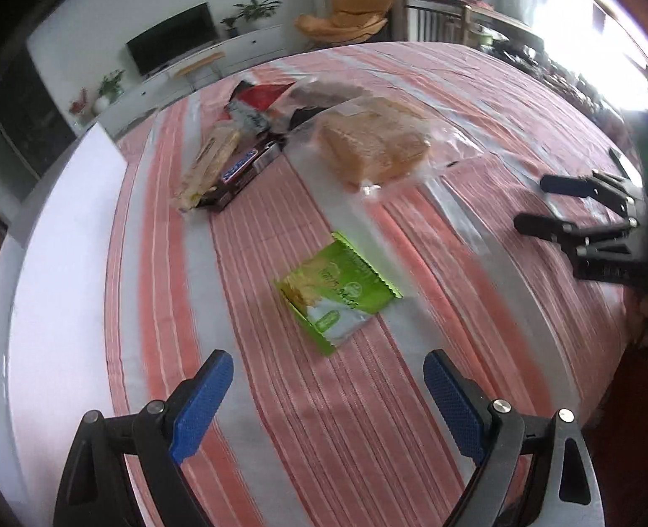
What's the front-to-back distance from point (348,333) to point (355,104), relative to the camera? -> roughly 5.1 cm
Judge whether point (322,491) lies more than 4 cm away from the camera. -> yes
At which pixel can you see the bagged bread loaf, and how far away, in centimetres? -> (371,147), 15.8 cm
